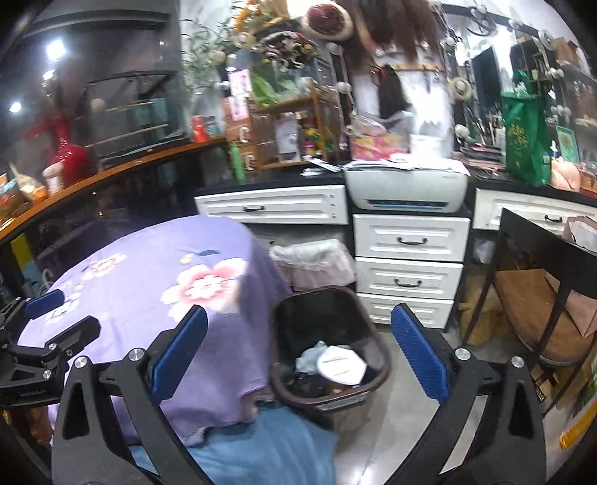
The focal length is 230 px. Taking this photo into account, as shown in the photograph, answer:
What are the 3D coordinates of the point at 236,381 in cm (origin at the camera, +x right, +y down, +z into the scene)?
(-9.3, 20.9, 28.8)

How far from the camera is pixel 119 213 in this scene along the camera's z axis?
1.671 metres

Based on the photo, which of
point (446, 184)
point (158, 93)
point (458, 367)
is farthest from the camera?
point (158, 93)

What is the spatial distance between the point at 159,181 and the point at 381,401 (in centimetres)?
212.3

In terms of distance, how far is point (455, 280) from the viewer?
28.56 inches

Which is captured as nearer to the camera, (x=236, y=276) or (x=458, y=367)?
(x=458, y=367)

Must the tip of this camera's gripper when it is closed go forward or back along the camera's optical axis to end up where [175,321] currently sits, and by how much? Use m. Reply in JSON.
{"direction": "forward", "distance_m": 0.142}

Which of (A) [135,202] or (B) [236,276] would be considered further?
(A) [135,202]

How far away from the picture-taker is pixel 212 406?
0.737 ft

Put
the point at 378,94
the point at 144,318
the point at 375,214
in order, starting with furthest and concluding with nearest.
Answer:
1. the point at 378,94
2. the point at 375,214
3. the point at 144,318

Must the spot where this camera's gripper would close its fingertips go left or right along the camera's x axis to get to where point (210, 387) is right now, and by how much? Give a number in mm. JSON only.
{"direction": "left", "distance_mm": 114}

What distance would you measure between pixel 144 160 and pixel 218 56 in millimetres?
803

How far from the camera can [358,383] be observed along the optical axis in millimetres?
426

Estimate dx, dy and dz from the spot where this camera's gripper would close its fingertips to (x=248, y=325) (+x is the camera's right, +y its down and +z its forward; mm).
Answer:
(-78, 93, 200)

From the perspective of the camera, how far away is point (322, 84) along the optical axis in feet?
3.042

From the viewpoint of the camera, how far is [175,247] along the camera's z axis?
20.28 inches

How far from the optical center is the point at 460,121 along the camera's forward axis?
0.739 metres

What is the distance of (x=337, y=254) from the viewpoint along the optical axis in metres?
0.865

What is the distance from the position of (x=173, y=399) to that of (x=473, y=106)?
1314 millimetres

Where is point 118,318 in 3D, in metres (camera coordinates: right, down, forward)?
(-0.301, 0.129, 0.280)

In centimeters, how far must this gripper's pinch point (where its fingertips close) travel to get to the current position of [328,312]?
47.7

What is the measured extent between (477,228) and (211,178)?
5.399 ft

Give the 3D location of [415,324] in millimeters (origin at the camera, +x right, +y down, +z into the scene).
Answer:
(55, 40, 94)

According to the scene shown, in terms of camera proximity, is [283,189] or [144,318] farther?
[283,189]

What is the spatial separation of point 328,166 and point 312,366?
26.81 inches

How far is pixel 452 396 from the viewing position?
1.84 inches

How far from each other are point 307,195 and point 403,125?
1.559ft
